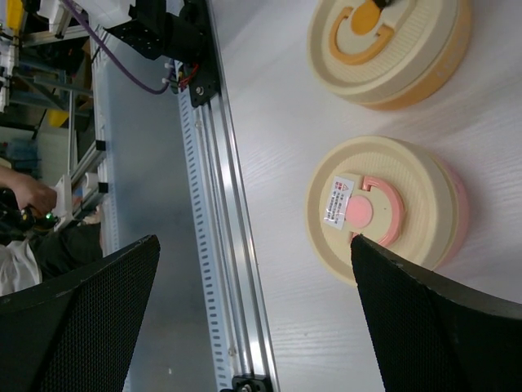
[request] Does aligning the hand with the pink box located at (383, 212) involve moving right?
[reply] Yes.
[request] From where this photo was taken, how far away is the pink box located at (383, 212)? Answer in centimetres. Round it.
[reply] 22 centimeters.
[request] to reach the metal rail located at (221, 205) do the jaws go right?
[reply] No.
[request] The metal rail located at (221, 205): how far in front of the fingers, along the direction the hand points? Answer in centimetres. Round it.
[reply] 22 centimeters.
